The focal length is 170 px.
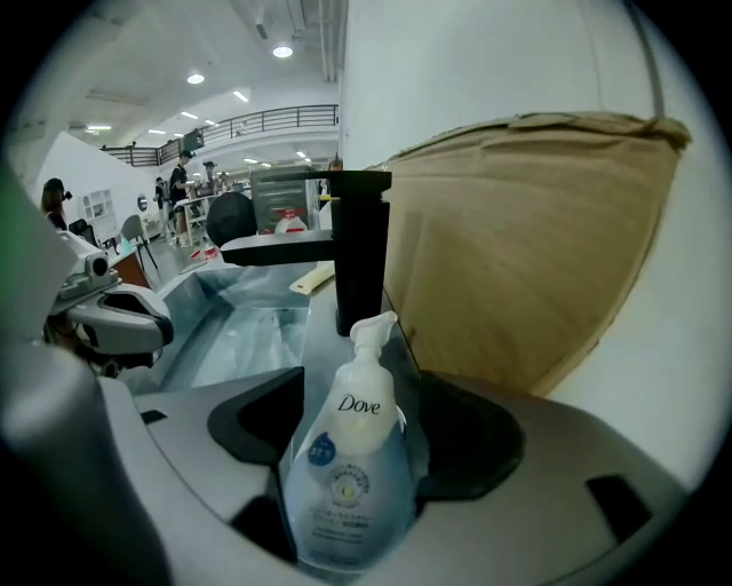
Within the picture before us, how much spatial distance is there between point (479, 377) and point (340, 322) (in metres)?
0.146

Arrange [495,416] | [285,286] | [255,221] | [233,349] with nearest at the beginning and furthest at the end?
[495,416], [233,349], [285,286], [255,221]

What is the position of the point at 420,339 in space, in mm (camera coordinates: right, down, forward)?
(55, 48, 159)

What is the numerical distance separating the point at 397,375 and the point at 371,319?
65 millimetres

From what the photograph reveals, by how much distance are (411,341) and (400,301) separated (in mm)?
53

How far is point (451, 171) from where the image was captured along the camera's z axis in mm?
94

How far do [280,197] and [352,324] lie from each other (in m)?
1.450

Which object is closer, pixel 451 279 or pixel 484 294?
pixel 484 294

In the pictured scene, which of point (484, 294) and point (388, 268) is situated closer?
point (484, 294)

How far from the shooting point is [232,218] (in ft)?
3.691

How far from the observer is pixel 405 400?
0.138 metres

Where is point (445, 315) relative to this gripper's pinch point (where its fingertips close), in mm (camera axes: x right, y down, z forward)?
(66, -35, 11)

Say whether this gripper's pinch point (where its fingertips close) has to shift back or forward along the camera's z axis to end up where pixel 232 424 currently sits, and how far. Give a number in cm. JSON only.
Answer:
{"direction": "back", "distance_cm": 7.3}

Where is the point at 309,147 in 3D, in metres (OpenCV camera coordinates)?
(-1.794, -4.755, 4.658)

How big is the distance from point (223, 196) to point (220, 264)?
115.4 cm

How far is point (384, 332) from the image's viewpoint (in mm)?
149

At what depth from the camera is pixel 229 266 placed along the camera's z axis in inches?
14.24

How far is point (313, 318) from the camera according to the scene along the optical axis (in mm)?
223

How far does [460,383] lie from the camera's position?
65 mm

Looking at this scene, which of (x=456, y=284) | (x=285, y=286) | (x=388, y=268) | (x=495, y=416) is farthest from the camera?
(x=285, y=286)

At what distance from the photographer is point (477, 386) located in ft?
0.198

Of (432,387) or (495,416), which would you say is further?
(432,387)

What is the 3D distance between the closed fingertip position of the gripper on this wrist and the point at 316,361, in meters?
0.079

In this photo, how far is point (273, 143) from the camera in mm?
4426

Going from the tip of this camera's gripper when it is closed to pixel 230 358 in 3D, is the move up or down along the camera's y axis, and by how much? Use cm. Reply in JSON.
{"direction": "down", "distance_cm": 8.9}

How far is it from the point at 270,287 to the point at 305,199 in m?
1.145

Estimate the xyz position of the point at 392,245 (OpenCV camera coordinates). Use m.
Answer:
(0.041, -0.062, 0.234)
